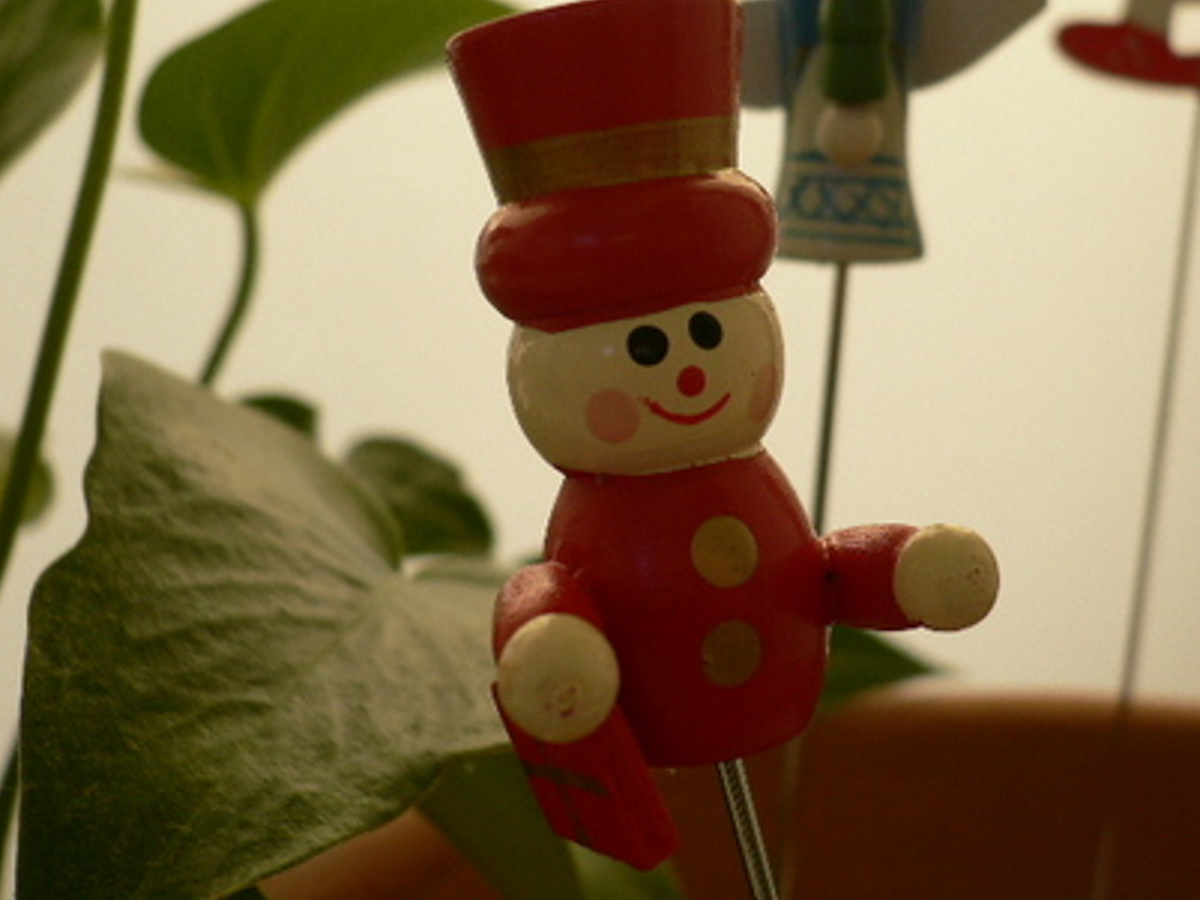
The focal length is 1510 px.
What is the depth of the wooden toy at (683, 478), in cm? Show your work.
Endpoints: (699, 0), (765, 899)
Physical size ≈ 11.5 cm
Apparent size = √((765 - 699)² + (899 - 0)²) = 901 px
Depth = focal length × physical size / apparent size = 1510 × 11.5 / 901 = 19.3 cm
